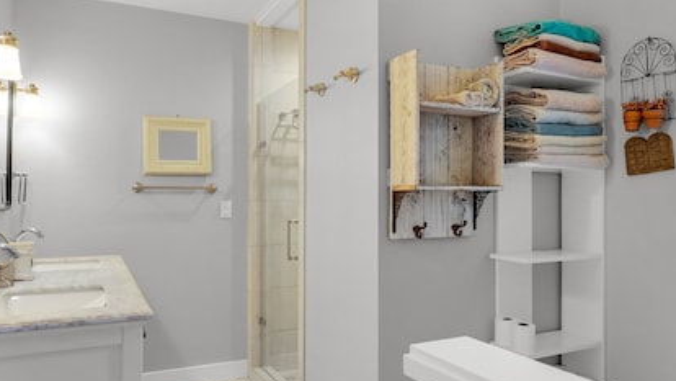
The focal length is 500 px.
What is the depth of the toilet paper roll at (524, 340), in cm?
218.0
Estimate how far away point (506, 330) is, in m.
2.229
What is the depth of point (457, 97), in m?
1.981
